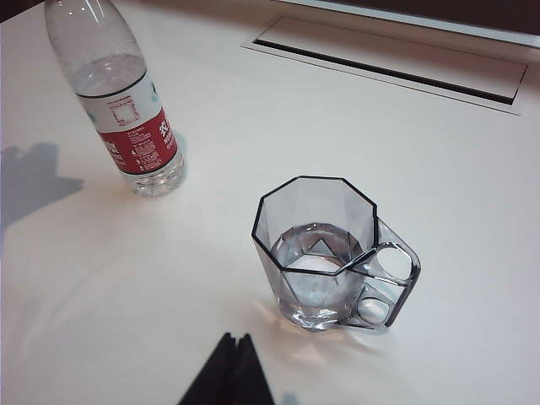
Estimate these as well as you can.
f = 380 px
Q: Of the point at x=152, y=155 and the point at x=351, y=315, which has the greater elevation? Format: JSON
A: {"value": "point at x=152, y=155"}
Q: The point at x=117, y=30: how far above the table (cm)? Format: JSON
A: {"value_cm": 16.4}
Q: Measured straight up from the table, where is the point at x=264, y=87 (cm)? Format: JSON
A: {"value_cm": 0.0}
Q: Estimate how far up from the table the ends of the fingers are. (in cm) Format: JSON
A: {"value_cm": 19.8}
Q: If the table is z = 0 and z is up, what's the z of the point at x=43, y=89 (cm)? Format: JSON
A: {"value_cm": 0.0}
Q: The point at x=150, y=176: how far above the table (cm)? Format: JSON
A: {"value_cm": 3.1}
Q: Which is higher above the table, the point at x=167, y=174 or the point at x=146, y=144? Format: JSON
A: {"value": "point at x=146, y=144"}
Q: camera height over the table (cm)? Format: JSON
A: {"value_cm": 29.4}
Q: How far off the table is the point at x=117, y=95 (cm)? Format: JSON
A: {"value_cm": 12.4}
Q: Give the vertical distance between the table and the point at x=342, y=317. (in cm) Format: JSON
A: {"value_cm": 1.8}
